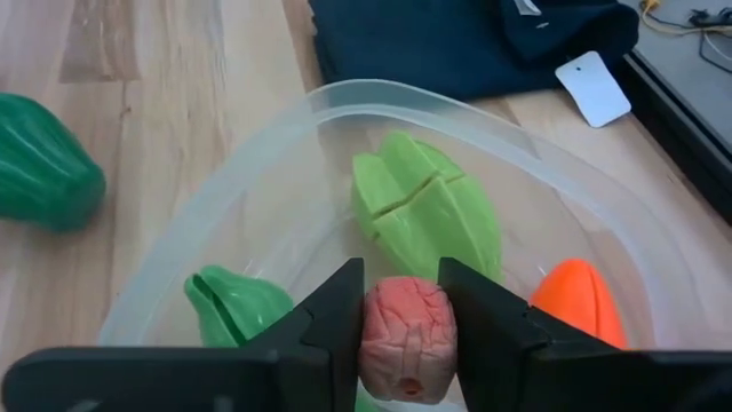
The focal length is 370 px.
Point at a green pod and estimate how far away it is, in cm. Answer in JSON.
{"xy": [52, 177], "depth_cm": 13.7}
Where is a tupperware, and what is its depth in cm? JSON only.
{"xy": [265, 223], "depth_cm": 17.6}
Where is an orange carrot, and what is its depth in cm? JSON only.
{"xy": [573, 296], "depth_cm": 14.2}
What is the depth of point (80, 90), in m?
0.201
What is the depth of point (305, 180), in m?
0.194
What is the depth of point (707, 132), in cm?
23.8
